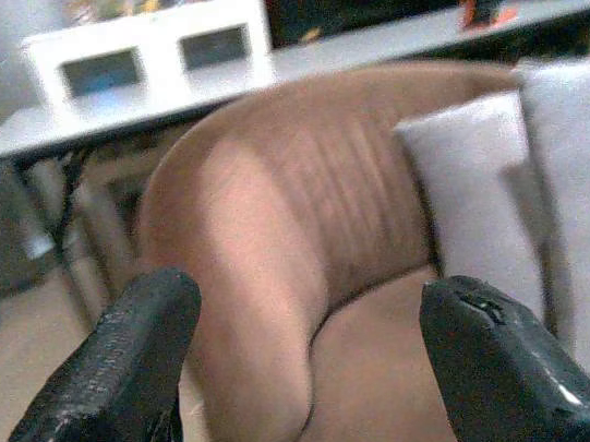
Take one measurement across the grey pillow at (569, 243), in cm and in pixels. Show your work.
True size ~ 31.8 cm
Endpoints: (569, 64), (569, 347)
Apparent size = 347 - 64 = 283 px
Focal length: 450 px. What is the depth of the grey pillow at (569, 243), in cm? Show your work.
Depth = focal length * true size / apparent size = 450 * 31.8 / 283 = 50.6 cm
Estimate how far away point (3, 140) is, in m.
0.85
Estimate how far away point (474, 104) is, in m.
0.71
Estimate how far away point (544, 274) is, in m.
0.56
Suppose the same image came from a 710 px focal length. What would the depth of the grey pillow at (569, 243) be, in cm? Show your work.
Depth = focal length * true size / apparent size = 710 * 31.8 / 283 = 79.8 cm
